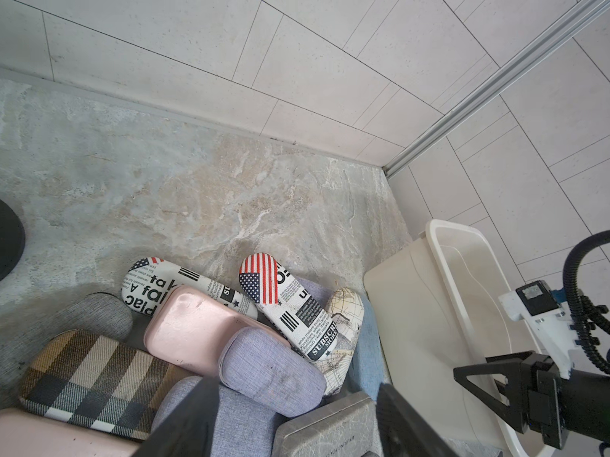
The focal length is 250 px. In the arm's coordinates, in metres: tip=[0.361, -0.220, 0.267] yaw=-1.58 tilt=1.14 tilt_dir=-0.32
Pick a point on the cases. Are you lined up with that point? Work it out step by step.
Cases: at (198, 336)
Spot straight below the gripper: (169, 404)
Error right in the picture: about 0.005 m
Error up in the picture: about 0.056 m
Picture right, in the arm's axes = (cos(yaw), sin(yaw)) = (cos(-1.58), sin(-1.58)) = (-0.009, -1.000)
Picture up, in the arm's axes = (-sin(yaw), cos(yaw)) = (1.000, -0.009)
Move = error right * picture right + error up * picture up = 0.005 * (-0.009, -1.000) + 0.056 * (1.000, -0.009) = (0.056, -0.006) m
New position = tip + move = (0.361, -0.220) + (0.056, -0.006) = (0.417, -0.226) m
Length of the move = sqrt(0.056^2 + (-0.006)^2) = 0.056 m
Lined up (within 0.02 m)? 0.056 >= 0.02, so no
